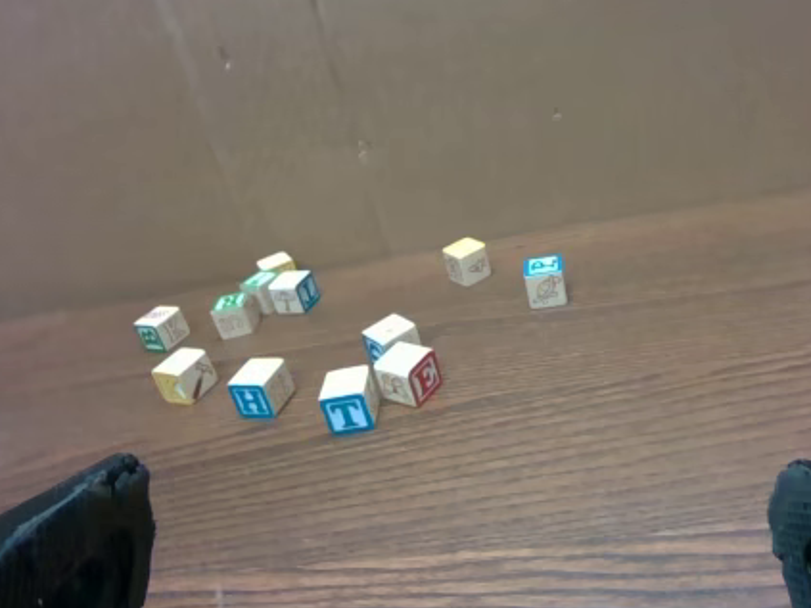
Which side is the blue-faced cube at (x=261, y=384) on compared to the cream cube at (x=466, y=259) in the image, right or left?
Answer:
Left.
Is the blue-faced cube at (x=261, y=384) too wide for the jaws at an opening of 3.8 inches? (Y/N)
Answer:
N.
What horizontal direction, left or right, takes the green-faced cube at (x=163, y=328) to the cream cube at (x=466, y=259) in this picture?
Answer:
Right.
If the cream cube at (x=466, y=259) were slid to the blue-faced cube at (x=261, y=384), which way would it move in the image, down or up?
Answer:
Down.
